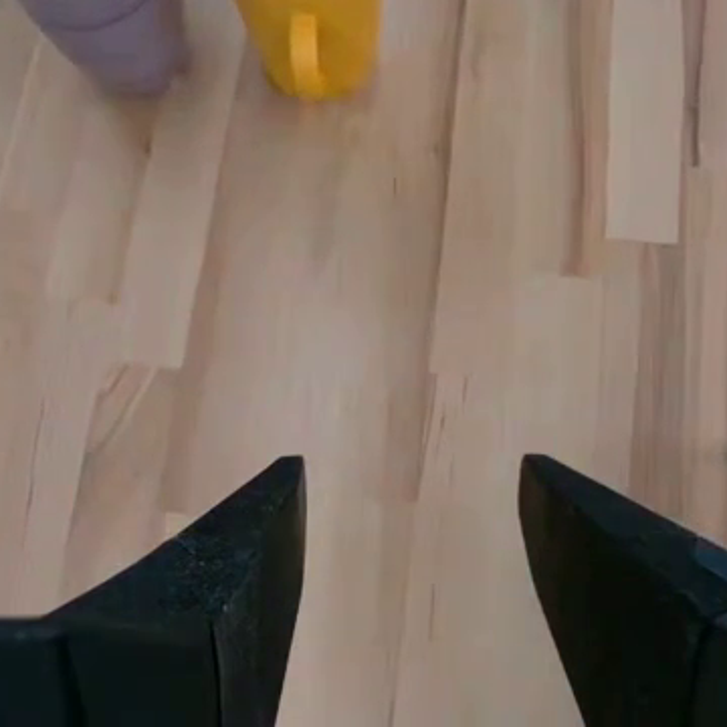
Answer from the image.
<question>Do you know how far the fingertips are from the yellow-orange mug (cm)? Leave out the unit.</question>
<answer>28.5</answer>
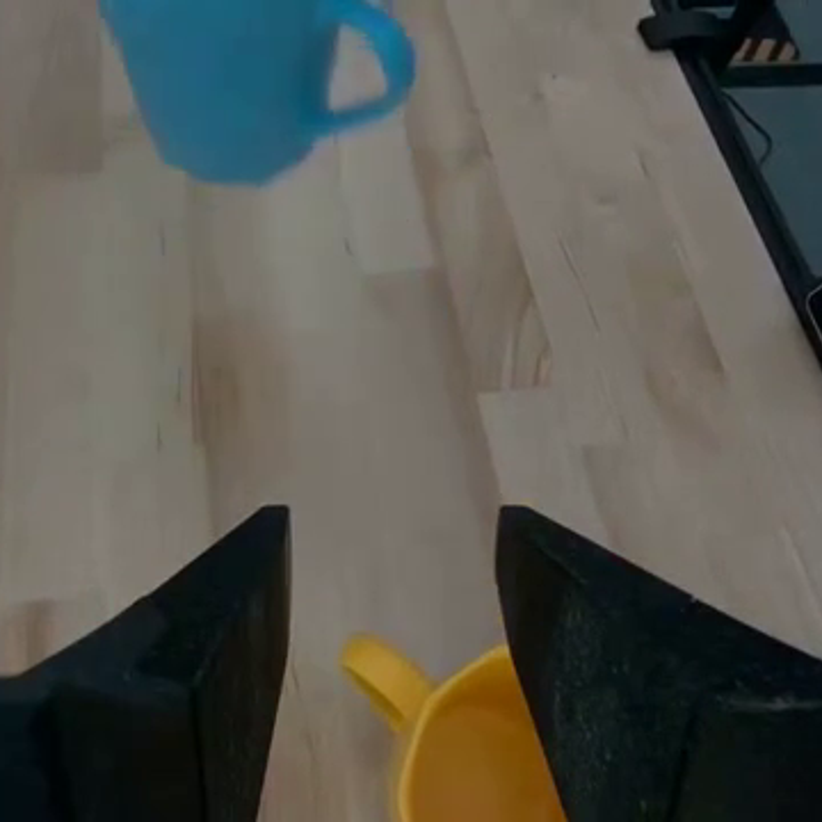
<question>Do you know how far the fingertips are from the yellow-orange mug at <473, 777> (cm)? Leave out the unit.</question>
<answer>23.0</answer>
